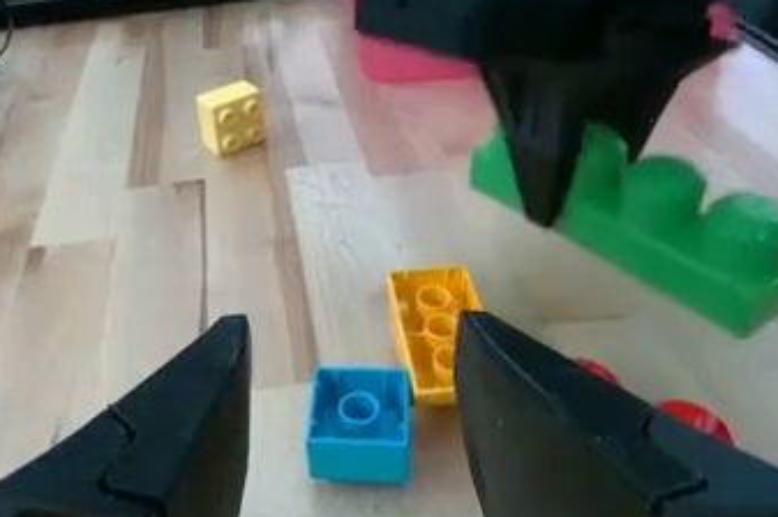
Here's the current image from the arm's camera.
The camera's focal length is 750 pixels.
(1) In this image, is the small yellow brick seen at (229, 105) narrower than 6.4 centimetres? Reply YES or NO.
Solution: YES
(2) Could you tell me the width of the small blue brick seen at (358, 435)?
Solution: Roughly 3.2 centimetres
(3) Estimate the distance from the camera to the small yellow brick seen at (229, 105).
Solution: Roughly 41.5 centimetres
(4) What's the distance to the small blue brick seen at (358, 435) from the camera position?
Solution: Roughly 23.4 centimetres
